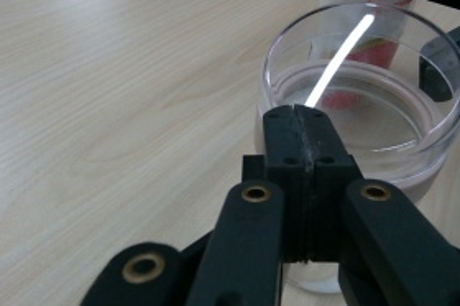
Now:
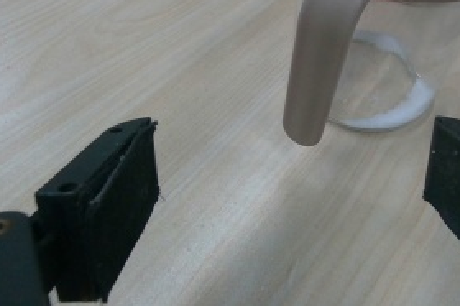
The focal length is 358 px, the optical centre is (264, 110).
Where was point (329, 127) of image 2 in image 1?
[288, 289]
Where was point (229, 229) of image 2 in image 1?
out of view
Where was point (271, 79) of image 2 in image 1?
hidden
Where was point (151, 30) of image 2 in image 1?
[123, 171]
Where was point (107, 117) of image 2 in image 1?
[70, 278]
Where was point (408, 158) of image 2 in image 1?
out of view
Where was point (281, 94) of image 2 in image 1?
hidden
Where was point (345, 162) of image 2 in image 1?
out of view
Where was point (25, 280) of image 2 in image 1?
on the gripper
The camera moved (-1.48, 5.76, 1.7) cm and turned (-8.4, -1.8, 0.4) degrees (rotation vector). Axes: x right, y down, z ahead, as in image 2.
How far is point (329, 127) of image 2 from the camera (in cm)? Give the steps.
Match in image 1: (288, 289)
Lens distortion: small
Without the rotation = (288, 289) rotated by (8.4, 1.8, -0.4) degrees = (299, 228)
Parallax in y = 228 - 127 = 101 px
Pixels from centre = 228 - 110 = 118 px
Depth = (focal length · move down - pixels from centre · move ahead) / parallax = (358 · 5.76 - 118 · 1.7) / 101 = (2062.08 - 200.6) / 101 = 1861.48 / 101 = 18.4 cm
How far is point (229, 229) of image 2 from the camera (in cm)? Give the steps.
Match in image 1: out of view, so can't triangulate
Depth by eye ≈ 15.2 cm
